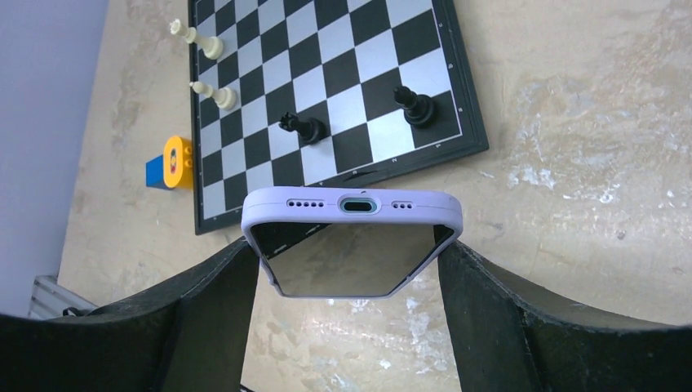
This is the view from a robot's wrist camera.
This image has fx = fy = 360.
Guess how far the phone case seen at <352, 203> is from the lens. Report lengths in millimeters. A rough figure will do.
The phone case seen at <352, 203> sits about 110 mm away.
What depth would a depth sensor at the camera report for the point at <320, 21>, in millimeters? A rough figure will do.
331 mm, roughly.
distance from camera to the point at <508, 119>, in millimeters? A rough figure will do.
252 mm or so.
